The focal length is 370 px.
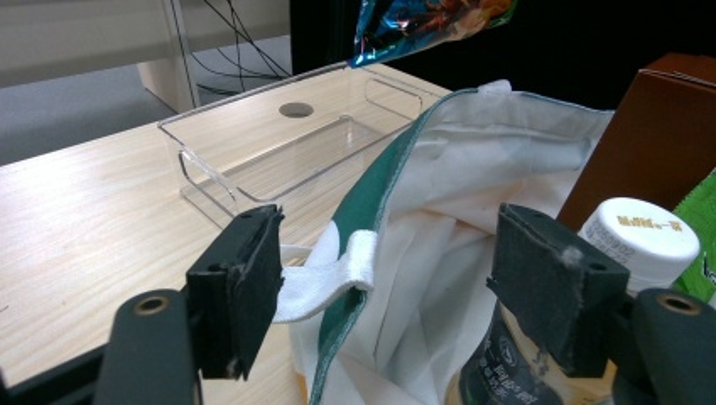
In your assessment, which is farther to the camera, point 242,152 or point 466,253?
point 242,152

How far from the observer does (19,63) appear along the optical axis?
1163 mm

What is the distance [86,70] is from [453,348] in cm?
158.4

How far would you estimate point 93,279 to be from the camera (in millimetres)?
284

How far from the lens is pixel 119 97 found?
1.867 meters

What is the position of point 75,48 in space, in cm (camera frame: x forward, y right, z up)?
(124.8, -97.0, 53.3)

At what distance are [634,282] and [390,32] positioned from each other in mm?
173

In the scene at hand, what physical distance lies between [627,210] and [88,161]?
1.563 feet

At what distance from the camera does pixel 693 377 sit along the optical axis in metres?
0.047

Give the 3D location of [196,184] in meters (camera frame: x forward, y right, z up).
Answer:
(0.379, -0.167, 0.019)

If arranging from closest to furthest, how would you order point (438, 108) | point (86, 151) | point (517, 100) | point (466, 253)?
1. point (438, 108)
2. point (517, 100)
3. point (466, 253)
4. point (86, 151)

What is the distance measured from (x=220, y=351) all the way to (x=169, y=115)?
1.964 metres

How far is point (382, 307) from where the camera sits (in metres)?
0.275

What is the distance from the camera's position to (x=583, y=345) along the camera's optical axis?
7.0cm

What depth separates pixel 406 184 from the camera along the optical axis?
0.878 feet

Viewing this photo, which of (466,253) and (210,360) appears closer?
(210,360)

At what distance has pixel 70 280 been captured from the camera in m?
0.281
